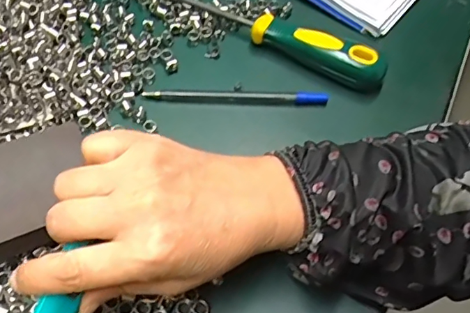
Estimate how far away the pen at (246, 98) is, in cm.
38.2
